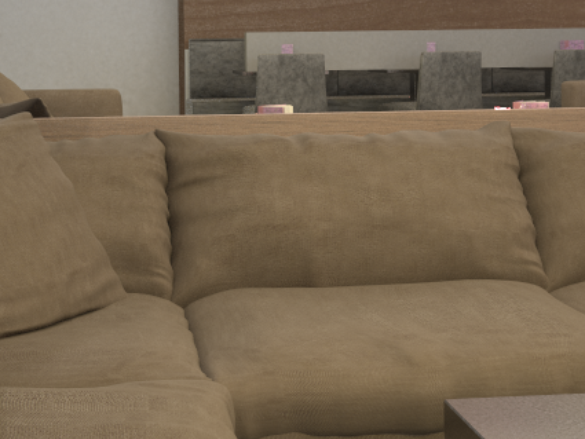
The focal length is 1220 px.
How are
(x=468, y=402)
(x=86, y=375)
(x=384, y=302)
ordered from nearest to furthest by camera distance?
1. (x=468, y=402)
2. (x=86, y=375)
3. (x=384, y=302)

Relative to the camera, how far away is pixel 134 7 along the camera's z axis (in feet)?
8.03

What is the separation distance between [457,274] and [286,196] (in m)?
0.34

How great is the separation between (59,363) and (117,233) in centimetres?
45

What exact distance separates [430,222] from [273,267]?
0.97ft

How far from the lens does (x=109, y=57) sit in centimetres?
245

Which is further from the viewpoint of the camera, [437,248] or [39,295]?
[437,248]

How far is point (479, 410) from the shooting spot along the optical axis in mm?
1466

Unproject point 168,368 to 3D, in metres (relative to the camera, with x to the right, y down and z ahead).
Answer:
(-0.17, 0.20, 1.75)

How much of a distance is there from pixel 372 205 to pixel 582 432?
887 millimetres

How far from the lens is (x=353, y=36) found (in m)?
2.53

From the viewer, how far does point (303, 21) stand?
251 cm

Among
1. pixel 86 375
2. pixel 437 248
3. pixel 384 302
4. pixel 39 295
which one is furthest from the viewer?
pixel 437 248

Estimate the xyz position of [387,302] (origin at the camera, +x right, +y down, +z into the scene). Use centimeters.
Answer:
(16, 13, 210)

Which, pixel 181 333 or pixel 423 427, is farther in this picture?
pixel 181 333

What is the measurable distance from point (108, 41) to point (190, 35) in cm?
17

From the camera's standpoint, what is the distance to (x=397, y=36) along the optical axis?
8.37 feet

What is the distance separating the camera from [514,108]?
2614 mm

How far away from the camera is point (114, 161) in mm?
2218

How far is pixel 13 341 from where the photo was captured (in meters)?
1.82

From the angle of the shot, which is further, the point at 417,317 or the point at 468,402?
the point at 417,317

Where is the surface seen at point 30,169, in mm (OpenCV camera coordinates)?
(-434, -80, 2011)

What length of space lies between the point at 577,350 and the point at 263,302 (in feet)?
1.72
